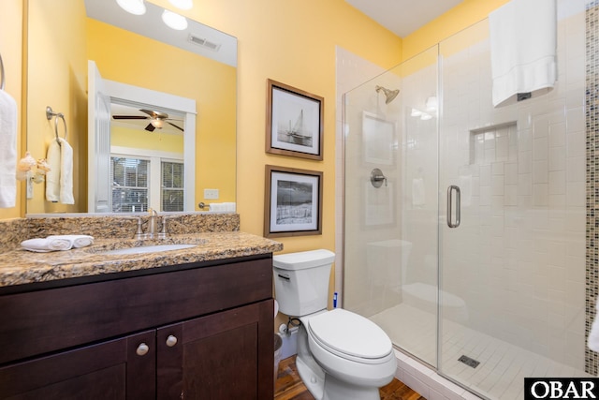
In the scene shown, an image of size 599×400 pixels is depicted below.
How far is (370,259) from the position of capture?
2.04 m

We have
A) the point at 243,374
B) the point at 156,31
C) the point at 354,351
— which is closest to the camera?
the point at 243,374

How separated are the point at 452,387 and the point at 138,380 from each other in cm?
151

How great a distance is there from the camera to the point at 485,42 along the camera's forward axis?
5.30ft

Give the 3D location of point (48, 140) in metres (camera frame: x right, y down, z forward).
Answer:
(-1.08, -0.26, 1.05)

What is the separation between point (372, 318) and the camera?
1.97m

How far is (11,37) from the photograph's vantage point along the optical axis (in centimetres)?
92

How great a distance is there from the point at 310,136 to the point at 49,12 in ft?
4.66

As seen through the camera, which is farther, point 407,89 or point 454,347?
point 407,89

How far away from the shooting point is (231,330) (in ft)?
2.90

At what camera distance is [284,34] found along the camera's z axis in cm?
170

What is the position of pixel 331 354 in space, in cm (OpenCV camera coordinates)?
(15, 70, 111)

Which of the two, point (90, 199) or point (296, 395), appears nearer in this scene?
point (90, 199)

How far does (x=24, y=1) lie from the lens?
3.24ft

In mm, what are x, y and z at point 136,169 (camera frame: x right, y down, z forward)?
(-823, -156, 1227)

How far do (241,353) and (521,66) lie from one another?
1.76m

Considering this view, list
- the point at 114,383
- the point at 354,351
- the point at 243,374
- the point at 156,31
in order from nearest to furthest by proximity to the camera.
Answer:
the point at 114,383
the point at 243,374
the point at 354,351
the point at 156,31

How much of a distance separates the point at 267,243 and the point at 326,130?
1190 mm

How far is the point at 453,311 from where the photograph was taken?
5.69 feet

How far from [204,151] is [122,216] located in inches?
20.9

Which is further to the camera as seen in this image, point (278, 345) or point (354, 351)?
point (278, 345)

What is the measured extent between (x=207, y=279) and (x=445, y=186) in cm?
173

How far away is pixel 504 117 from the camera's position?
65.7 inches
